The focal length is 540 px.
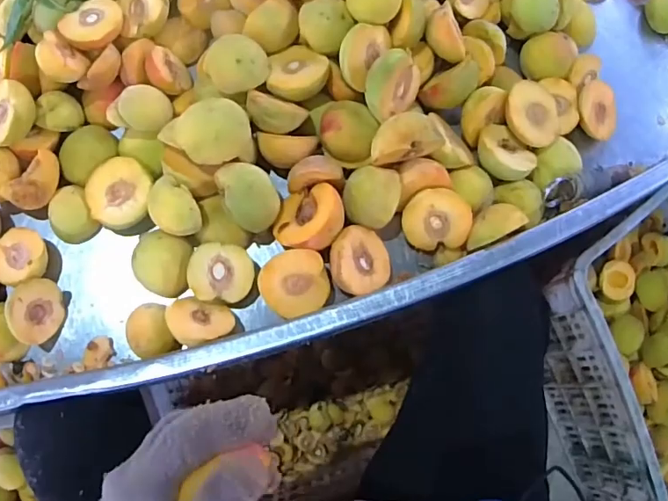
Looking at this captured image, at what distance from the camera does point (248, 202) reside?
46.9 cm

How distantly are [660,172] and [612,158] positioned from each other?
69mm

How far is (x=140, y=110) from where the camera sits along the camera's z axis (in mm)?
479

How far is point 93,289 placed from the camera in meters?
0.503

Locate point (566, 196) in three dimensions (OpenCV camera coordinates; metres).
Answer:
(0.240, -0.045, 0.515)

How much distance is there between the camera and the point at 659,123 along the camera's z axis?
0.593 m

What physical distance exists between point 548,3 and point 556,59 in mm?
62

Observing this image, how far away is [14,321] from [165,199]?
18.5 centimetres

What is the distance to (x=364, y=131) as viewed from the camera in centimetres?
49.8

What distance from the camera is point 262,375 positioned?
76.3 cm

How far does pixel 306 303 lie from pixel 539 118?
0.302 meters

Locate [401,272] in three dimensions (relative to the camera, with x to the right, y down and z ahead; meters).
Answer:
(0.067, 0.022, 0.534)

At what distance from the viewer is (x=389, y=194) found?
0.487m

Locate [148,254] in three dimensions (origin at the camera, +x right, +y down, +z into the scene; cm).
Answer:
(-17.2, 0.6, 48.6)

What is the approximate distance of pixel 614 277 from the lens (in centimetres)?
76.7

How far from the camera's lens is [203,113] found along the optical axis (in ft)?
1.502
